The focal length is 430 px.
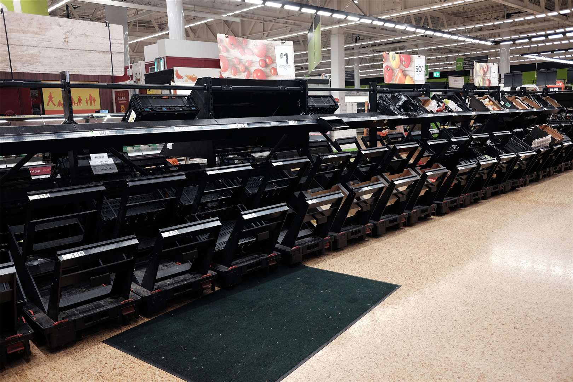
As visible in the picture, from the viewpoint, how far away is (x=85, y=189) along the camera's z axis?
2.53m

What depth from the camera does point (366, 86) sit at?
3153cm

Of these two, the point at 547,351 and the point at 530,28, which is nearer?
the point at 547,351

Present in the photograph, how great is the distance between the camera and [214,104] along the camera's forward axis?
403cm

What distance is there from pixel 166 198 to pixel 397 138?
11.8ft

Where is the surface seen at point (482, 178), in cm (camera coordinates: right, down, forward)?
(271, -17, 586)

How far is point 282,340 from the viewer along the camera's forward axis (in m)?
2.42

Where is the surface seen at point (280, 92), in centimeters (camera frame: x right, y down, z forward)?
(-6, -96, 413)

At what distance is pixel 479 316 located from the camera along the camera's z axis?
2637 millimetres

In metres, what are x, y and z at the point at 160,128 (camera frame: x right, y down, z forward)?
(-0.85, -0.42, 2.86)

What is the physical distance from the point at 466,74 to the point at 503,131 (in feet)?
47.1

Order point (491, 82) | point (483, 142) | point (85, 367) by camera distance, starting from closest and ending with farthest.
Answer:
point (85, 367) → point (483, 142) → point (491, 82)

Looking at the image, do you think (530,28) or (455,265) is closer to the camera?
(455,265)

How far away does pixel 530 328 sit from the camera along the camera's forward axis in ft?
8.09

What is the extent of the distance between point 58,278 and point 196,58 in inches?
255

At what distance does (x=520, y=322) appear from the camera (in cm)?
254

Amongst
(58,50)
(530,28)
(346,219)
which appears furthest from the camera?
(530,28)

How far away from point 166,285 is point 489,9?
60.5 feet

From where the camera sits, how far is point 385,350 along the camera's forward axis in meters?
2.29

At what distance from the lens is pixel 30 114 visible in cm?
576

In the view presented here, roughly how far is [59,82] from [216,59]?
235 inches

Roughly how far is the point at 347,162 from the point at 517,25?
17472mm

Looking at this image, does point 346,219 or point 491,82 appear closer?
point 346,219
